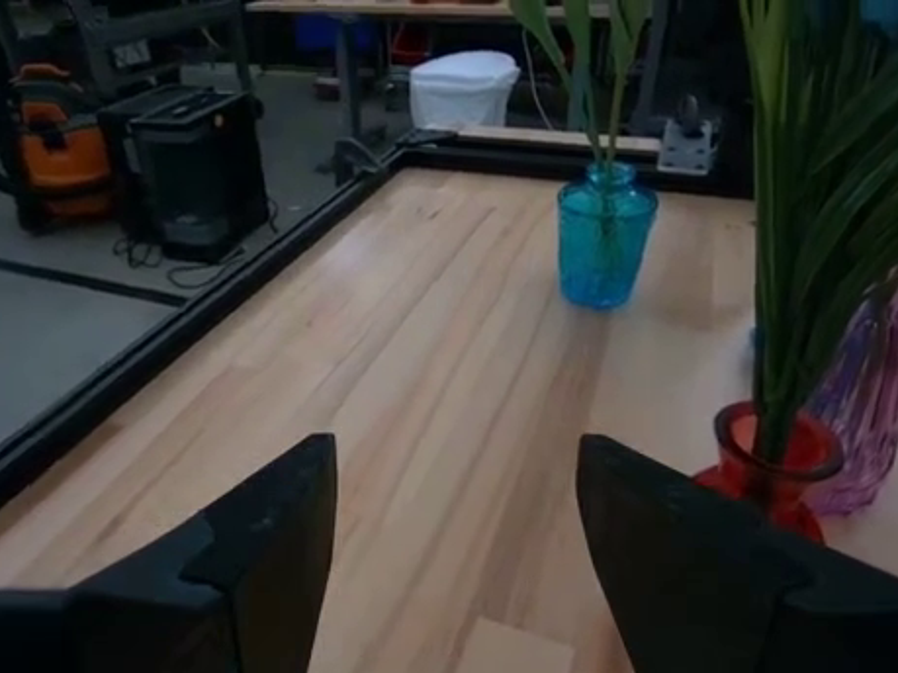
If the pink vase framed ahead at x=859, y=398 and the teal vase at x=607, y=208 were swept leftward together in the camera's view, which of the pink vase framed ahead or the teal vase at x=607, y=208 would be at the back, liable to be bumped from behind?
the pink vase framed ahead

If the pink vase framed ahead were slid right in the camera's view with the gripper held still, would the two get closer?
no

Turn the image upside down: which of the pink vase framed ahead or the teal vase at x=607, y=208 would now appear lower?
the teal vase

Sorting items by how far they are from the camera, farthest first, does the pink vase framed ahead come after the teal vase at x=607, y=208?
yes

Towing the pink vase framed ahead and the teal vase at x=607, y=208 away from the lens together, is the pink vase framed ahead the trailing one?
yes

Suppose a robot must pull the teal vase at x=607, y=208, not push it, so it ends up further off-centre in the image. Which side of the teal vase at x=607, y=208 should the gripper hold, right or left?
right

